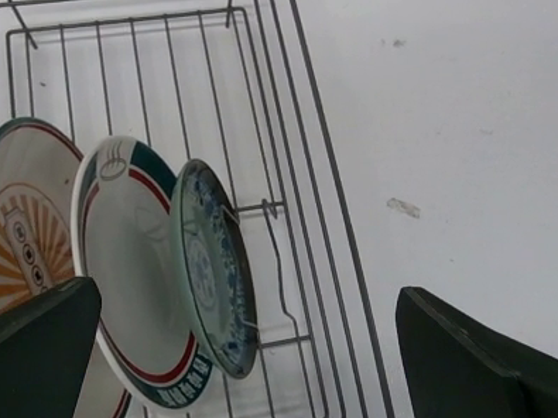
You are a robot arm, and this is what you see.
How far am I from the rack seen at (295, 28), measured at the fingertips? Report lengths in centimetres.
Roughly 43.2 cm.
